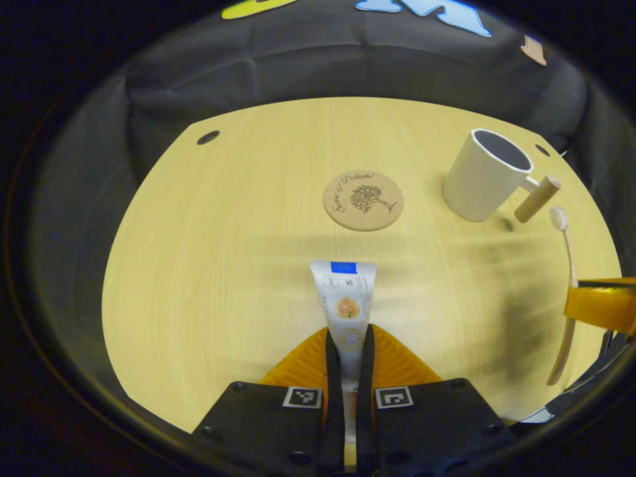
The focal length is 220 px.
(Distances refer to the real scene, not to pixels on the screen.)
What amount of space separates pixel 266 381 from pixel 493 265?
26.8cm

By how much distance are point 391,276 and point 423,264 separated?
0.04m

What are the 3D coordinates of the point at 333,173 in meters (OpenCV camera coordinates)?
(0.020, -0.103, 0.282)

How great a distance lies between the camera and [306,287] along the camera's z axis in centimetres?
20.9

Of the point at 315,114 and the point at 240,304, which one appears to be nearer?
the point at 240,304

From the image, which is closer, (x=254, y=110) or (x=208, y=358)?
(x=208, y=358)

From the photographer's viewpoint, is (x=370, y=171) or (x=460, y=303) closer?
(x=460, y=303)

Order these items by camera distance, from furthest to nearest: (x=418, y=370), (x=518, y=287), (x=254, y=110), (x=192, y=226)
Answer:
(x=254, y=110) > (x=192, y=226) > (x=518, y=287) > (x=418, y=370)

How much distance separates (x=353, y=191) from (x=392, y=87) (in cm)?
52.2

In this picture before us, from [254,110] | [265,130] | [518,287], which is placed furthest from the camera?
[254,110]

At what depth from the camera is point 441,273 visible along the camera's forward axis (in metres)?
0.20

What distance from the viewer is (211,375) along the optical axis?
0.16 m

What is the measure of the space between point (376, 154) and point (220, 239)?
265mm

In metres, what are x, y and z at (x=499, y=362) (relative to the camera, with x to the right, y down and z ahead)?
(0.200, 0.166, 0.128)

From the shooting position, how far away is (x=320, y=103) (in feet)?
1.36

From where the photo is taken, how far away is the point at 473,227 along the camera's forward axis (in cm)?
21.7

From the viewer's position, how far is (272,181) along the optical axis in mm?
286

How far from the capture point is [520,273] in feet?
0.57

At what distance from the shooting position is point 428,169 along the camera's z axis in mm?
273

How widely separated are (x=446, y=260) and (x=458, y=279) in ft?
0.10

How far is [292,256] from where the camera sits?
0.746 ft

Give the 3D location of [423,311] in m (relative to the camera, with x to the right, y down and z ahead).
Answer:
(0.104, 0.084, 0.181)

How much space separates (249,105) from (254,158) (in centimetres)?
41.5
